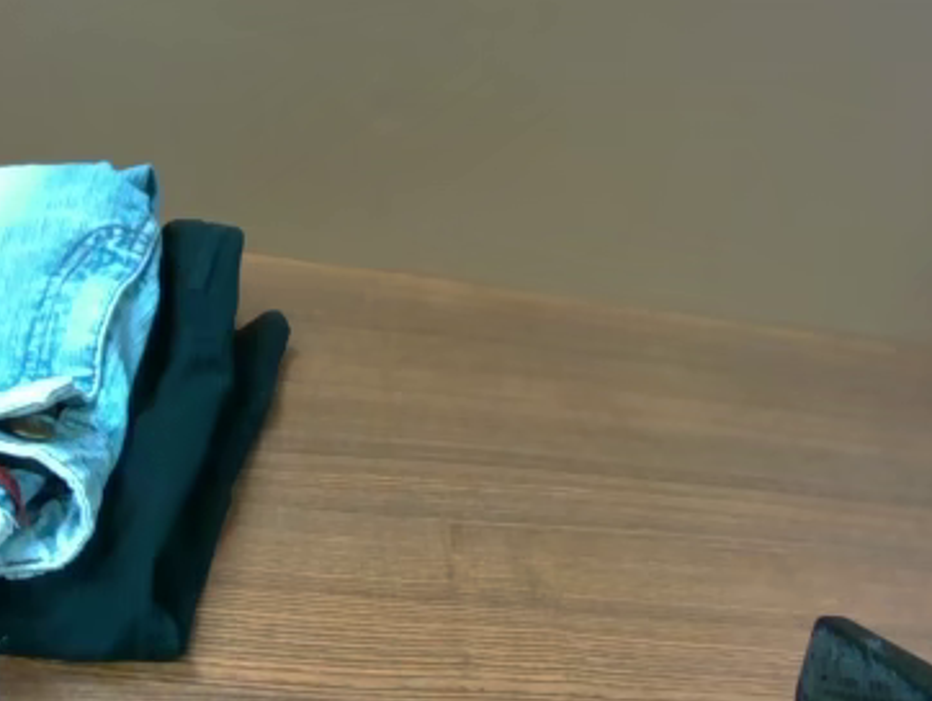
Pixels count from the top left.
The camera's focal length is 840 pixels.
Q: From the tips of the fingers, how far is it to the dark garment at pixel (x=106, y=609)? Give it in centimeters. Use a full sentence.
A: The separation between the fingertips and the dark garment at pixel (x=106, y=609) measures 21.8 cm.
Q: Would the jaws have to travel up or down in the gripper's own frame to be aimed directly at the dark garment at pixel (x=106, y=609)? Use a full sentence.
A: For pointing at the dark garment at pixel (x=106, y=609), the required vertical shift in gripper coordinates is down.
